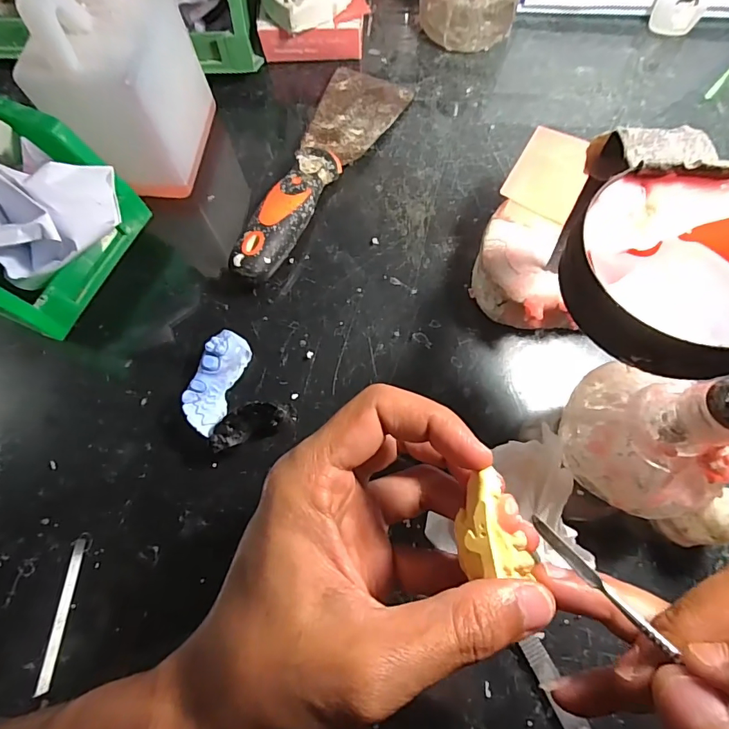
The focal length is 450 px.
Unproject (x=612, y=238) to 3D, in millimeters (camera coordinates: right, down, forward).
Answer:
(85, -43, 156)

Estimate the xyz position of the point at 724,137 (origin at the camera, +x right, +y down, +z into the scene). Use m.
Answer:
(0.265, -0.167, 0.334)

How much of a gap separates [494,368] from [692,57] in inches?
12.45

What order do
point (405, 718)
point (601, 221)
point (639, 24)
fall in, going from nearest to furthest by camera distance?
1. point (601, 221)
2. point (405, 718)
3. point (639, 24)

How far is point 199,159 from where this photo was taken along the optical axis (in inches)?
12.93

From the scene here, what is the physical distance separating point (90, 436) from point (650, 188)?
30.7 centimetres

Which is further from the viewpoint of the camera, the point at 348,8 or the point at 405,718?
the point at 348,8

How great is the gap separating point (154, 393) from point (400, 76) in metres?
0.305

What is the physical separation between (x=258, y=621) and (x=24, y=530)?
199 mm

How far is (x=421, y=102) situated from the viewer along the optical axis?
13.84 inches

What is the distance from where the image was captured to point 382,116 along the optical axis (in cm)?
34.2

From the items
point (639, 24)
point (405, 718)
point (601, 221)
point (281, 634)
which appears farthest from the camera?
point (639, 24)

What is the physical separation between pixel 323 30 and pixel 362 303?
0.712ft

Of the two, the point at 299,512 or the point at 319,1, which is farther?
the point at 319,1

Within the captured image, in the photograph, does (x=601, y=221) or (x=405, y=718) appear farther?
(x=405, y=718)

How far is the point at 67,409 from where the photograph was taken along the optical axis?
0.915ft

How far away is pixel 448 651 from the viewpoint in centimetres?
13.1

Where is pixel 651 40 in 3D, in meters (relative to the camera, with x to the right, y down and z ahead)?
(0.233, -0.263, 0.367)

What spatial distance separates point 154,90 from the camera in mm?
271

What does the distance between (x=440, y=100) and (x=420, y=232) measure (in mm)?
122

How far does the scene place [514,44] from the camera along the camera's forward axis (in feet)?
1.214

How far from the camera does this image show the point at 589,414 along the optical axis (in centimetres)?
21.7

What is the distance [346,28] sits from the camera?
0.341m
